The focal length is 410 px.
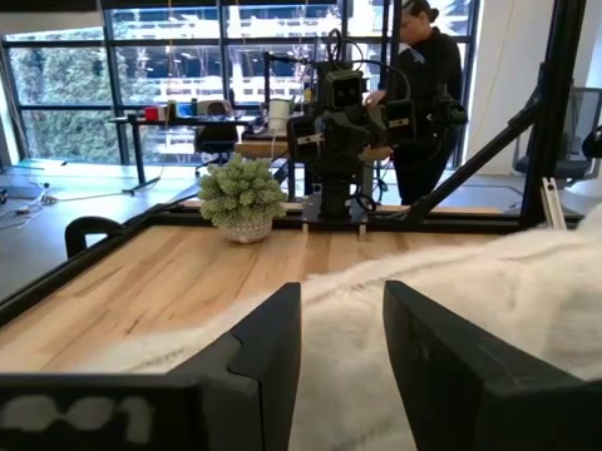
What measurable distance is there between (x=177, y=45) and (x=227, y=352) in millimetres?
4569

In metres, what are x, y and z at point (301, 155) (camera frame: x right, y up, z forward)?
(0.001, 0.099, 0.583)

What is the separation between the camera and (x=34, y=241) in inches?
126.21

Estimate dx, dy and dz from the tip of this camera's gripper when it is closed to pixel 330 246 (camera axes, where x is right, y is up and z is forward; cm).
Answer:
(3.9, -1.6, 59.1)

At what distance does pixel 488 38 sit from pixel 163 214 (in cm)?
393.0

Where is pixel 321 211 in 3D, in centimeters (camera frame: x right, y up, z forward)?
(4.0, 2.8, 78.6)

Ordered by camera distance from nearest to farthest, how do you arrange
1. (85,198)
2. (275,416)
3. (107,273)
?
(275,416)
(107,273)
(85,198)

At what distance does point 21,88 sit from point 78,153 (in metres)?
0.886

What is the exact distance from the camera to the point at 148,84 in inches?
166.81

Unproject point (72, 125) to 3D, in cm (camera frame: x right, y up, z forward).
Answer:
(-253.0, 110.3, 452.1)

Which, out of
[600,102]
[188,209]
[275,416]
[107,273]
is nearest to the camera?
[275,416]

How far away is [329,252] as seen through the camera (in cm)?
67.5

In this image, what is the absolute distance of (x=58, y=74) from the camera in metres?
4.368

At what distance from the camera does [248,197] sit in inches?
25.78

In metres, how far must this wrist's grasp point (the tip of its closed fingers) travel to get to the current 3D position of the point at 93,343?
0.409

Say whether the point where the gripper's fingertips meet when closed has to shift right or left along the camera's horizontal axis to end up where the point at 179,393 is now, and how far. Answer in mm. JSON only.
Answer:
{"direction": "left", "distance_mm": 23}

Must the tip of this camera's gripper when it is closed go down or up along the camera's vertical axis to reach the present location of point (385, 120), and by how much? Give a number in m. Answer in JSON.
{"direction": "up", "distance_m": 0.166}

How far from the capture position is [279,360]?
0.070 meters

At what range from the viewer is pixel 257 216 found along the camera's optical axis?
2.221 ft

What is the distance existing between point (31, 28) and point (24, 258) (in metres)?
2.777

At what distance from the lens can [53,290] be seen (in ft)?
1.786

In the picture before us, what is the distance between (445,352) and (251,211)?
0.608 m

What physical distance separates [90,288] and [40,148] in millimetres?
4981

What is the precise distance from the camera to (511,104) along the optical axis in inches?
151.51

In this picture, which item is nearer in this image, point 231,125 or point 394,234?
point 394,234

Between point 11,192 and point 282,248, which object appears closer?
point 282,248

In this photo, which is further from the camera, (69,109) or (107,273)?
(69,109)
